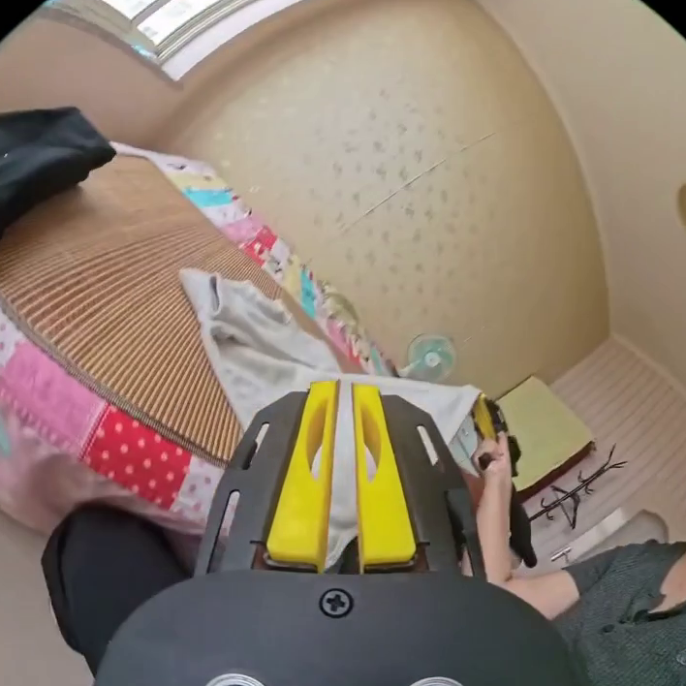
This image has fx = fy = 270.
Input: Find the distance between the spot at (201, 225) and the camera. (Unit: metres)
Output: The depth is 0.843 m.
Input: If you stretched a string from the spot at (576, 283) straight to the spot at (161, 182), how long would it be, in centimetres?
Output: 330.0 cm or so.
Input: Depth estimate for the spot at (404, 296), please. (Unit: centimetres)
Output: Around 212.3 cm.
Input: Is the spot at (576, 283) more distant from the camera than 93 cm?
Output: yes
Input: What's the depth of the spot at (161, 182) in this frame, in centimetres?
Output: Depth: 76.8 cm.
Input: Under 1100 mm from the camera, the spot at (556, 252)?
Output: no
